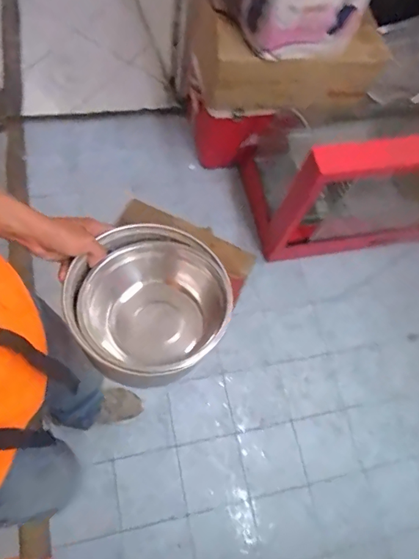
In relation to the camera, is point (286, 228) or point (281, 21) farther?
point (286, 228)

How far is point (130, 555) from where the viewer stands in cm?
131.1

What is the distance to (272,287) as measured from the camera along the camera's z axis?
174.9 cm

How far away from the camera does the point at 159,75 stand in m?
2.02

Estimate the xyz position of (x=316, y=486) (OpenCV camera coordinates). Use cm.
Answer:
(34.6, 66.8, 143.4)

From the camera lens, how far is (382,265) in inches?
73.75

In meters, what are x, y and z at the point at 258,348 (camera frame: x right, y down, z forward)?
(0.174, 0.243, 1.570)

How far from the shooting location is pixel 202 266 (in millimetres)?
673

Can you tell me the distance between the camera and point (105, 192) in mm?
1855

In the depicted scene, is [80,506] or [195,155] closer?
[80,506]

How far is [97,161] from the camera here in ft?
6.19

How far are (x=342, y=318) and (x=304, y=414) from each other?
16.14 inches

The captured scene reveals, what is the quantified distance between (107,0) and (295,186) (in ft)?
4.06

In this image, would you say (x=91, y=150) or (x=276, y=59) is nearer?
(x=276, y=59)

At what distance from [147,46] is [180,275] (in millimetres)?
1710

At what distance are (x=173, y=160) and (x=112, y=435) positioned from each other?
112.9 centimetres

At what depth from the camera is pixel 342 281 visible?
72.20 inches

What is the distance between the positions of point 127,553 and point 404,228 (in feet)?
5.33

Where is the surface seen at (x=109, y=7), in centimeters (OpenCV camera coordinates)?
(-44.8, -122.1, 199.2)

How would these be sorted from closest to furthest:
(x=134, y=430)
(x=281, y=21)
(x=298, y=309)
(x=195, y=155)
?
(x=281, y=21) < (x=134, y=430) < (x=298, y=309) < (x=195, y=155)

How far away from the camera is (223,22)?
4.525 feet

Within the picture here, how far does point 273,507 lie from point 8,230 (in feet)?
4.03

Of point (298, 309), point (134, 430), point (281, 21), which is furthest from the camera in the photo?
point (298, 309)
